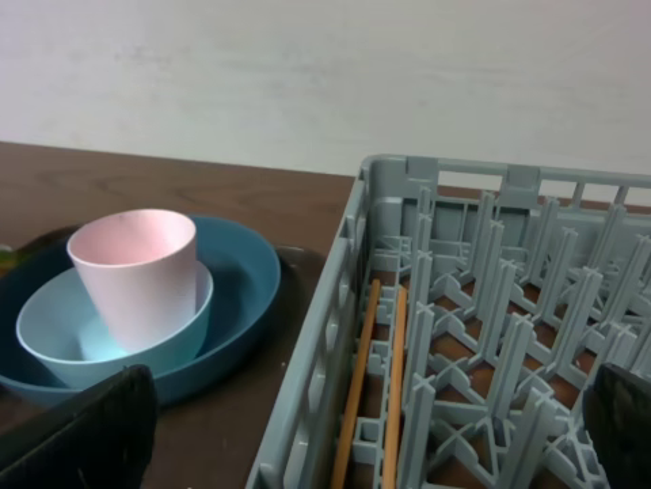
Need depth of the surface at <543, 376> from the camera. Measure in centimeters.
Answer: 29 cm
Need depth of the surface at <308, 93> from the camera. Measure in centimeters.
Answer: 58 cm
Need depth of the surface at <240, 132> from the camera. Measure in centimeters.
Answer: 63 cm
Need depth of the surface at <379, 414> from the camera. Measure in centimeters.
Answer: 27 cm
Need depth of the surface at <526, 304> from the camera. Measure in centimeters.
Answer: 35 cm
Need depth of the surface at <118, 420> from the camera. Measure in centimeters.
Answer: 9 cm
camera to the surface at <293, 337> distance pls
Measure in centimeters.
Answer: 34 cm
